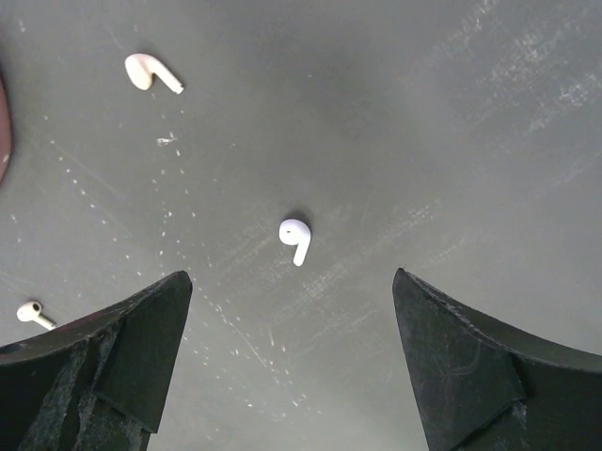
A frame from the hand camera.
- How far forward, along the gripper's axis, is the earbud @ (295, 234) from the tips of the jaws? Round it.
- About 6 centimeters
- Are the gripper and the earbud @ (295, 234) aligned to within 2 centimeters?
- No
